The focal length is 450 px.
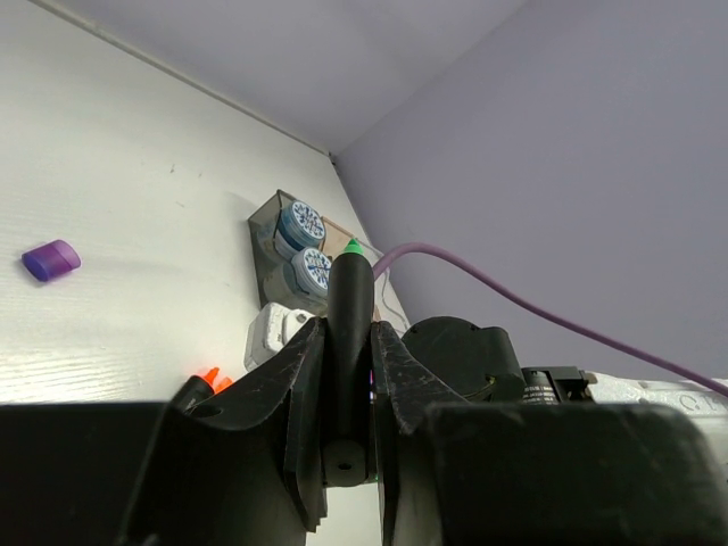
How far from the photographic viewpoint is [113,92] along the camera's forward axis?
0.514m

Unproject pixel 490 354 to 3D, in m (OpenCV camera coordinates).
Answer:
(0.070, 0.043, 0.252)

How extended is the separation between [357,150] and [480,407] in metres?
1.021

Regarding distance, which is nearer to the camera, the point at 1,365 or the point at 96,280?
the point at 1,365

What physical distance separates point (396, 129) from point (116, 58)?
22.00 inches

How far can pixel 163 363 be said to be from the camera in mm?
385

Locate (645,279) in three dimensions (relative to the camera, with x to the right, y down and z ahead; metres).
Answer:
(0.445, 0.000, 0.706)

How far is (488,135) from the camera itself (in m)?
0.856

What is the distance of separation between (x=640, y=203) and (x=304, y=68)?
60.6 cm

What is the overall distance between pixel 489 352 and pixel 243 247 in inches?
15.39

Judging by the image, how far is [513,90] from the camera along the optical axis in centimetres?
83.5

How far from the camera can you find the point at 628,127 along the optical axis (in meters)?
0.731

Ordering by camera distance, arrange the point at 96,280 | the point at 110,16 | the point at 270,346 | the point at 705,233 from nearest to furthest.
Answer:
the point at 270,346, the point at 96,280, the point at 110,16, the point at 705,233

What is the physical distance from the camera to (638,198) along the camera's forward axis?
2.355 feet

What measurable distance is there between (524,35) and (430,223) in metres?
0.392

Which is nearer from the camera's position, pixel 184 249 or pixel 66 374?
pixel 66 374

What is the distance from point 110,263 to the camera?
393mm

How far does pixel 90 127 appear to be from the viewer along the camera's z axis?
0.455 m

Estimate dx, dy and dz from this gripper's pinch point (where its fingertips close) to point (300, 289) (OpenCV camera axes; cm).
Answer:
(-7.0, -0.4, 36.4)

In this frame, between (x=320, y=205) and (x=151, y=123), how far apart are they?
32.5 centimetres

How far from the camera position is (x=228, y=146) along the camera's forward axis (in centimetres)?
65.8

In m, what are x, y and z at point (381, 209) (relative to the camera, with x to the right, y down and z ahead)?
(0.031, -0.151, 0.968)

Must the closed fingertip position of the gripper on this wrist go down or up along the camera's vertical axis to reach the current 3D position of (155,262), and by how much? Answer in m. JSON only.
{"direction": "up", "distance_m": 0.033}

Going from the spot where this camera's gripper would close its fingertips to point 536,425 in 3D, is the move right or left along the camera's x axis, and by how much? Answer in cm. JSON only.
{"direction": "right", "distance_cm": 1.9}

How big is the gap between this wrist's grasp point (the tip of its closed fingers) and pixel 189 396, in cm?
27.9

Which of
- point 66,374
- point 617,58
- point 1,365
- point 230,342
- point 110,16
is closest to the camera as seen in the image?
point 1,365
